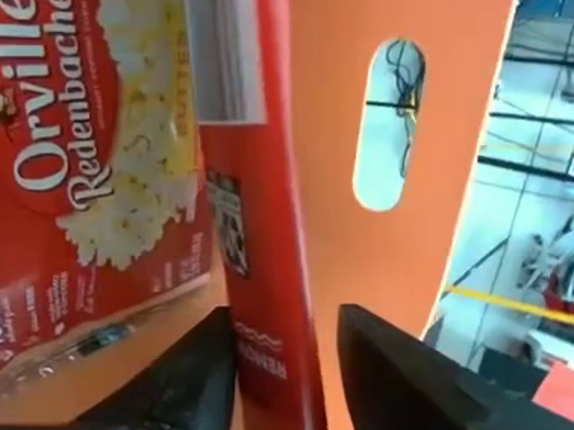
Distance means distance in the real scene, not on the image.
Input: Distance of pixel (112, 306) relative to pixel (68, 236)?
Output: 3 cm
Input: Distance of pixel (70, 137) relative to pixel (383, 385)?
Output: 10 cm
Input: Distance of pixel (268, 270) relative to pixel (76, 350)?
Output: 10 cm
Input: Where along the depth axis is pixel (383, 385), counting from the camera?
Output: 8 cm
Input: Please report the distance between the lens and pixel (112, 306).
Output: 16 cm
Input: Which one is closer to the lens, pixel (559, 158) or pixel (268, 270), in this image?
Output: Pixel (268, 270)
